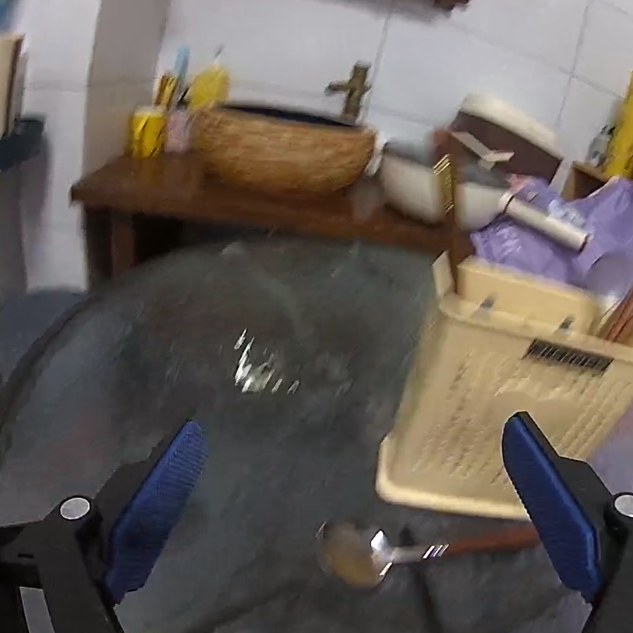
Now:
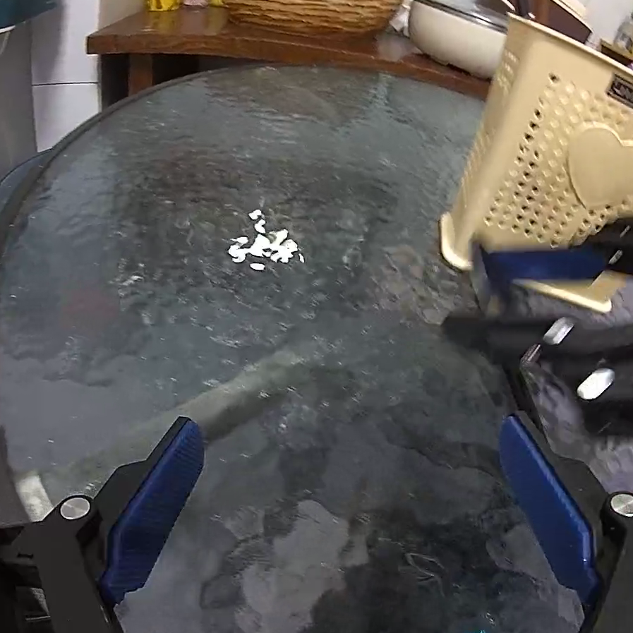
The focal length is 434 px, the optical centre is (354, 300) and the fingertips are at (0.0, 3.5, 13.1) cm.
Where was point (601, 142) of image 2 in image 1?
[521, 399]
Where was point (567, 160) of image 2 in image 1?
[488, 416]
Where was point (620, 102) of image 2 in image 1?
[540, 361]
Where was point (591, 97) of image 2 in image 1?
[508, 365]
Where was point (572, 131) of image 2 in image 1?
[490, 394]
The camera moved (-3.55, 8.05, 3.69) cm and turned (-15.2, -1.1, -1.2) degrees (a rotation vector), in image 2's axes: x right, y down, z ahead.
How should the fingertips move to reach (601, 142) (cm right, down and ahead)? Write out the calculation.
Match in image 1: (521, 399)
Lens distortion: too large to triangulate
Estimated depth ≈ 19.3 cm
Right of the camera ≈ 13.1 cm
Down from the camera ≈ -8.4 cm
From the fingertips = (right, down, depth) - fingertips = (13.1, -8.4, 19.3) - (0.0, 3.5, 13.1) = (13.1, -11.9, 6.2) cm
If I closed now, would that point be between the fingertips? no
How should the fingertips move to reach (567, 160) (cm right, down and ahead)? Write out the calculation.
Match in image 1: (488, 416)
Lens distortion: too large to triangulate
Estimated depth ≈ 20.6 cm
Right of the camera ≈ 11.5 cm
Down from the camera ≈ -7.6 cm
From the fingertips = (right, down, depth) - fingertips = (11.5, -7.6, 20.6) - (0.0, 3.5, 13.1) = (11.5, -11.1, 7.5) cm
If I closed now, would that point be between the fingertips? no
